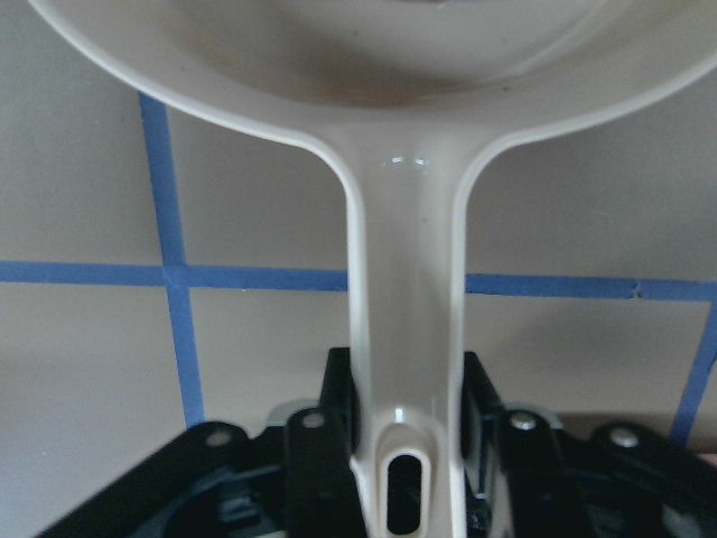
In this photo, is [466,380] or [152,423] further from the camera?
[152,423]

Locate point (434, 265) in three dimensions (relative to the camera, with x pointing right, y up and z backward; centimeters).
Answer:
(2.0, 0.1, -14.6)

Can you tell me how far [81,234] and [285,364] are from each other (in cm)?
10.3

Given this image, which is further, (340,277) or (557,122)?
(340,277)

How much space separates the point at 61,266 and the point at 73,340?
0.119 ft

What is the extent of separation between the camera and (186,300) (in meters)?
0.23

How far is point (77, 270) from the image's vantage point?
8.81 inches

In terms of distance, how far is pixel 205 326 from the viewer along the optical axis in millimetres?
232

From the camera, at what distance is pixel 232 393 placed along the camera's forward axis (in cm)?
24.3

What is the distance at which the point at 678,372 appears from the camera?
0.24 m

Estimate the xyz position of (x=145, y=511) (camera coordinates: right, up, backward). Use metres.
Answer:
(-0.036, -0.040, -0.084)

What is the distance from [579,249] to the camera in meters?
0.22

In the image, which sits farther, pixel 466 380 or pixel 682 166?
pixel 682 166

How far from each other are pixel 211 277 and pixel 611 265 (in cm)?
17.1

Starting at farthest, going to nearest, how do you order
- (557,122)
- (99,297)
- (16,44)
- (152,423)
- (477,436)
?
(152,423) > (99,297) > (16,44) > (557,122) > (477,436)

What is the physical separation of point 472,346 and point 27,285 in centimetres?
19.9

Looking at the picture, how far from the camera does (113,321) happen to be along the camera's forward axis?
232mm

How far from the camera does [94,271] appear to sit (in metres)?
0.22

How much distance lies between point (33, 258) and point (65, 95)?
71mm

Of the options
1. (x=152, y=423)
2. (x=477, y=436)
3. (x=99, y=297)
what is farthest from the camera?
(x=152, y=423)

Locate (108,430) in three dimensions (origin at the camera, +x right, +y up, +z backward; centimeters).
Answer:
(-12.5, -8.0, -25.2)

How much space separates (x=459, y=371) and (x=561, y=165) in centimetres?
10.9

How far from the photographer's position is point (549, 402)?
0.24m
